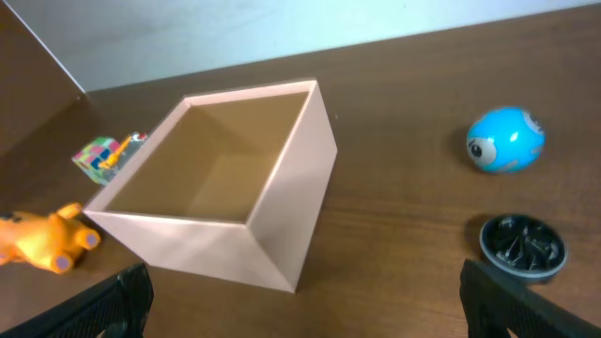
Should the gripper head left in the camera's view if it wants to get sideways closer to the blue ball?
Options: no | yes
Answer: no
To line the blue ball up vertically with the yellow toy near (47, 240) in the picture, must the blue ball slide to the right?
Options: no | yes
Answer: no
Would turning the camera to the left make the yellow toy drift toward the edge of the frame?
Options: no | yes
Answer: no
